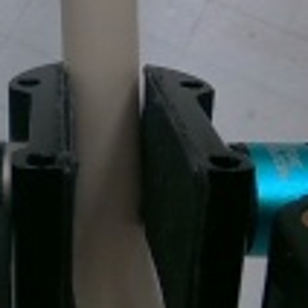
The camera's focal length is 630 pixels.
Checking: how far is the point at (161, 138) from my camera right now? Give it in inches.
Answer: Roughly 3.6 in
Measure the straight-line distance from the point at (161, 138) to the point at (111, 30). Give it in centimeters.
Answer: Roughly 1.7 cm
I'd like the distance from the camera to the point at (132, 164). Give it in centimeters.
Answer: Roughly 9.9 cm
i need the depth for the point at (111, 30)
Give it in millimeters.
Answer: Roughly 92 mm
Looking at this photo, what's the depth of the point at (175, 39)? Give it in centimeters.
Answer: Roughly 18.4 cm
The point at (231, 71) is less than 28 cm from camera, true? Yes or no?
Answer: Yes
